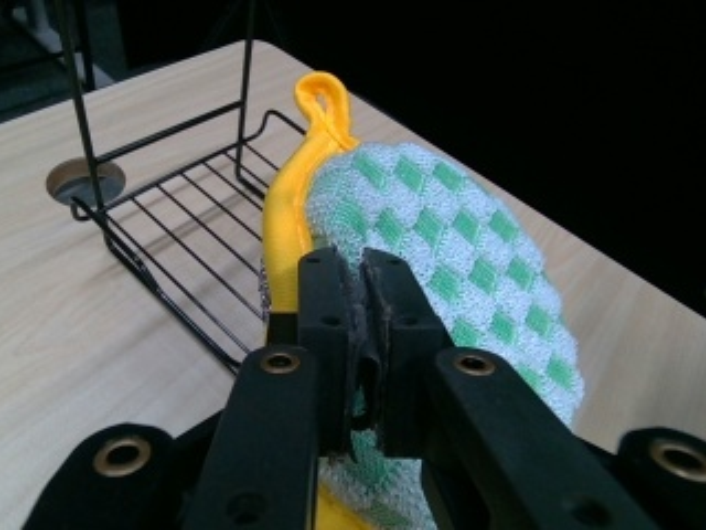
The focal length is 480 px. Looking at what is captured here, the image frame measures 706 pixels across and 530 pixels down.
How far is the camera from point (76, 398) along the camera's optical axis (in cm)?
21.7

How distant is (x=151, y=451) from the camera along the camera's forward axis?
57 mm

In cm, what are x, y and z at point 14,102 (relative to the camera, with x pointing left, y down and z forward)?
(86.1, -41.3, 113.6)

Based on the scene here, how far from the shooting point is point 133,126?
345mm

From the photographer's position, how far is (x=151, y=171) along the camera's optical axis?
32.3 centimetres

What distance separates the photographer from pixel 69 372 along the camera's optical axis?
22.4cm

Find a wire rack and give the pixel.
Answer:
(175,210)

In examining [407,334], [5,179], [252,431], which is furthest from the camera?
[5,179]

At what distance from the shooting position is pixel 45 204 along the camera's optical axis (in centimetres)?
28.2

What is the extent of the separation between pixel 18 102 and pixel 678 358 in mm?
1418

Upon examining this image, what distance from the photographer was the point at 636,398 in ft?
1.011

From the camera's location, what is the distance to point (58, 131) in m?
0.324

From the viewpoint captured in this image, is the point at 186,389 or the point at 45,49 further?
the point at 45,49

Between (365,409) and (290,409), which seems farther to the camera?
(365,409)

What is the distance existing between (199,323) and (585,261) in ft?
0.946

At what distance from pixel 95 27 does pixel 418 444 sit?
5.491ft

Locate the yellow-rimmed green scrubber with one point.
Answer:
(442, 235)

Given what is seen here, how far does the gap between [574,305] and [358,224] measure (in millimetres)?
278

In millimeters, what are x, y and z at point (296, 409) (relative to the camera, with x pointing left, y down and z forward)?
(7, 19, 61)
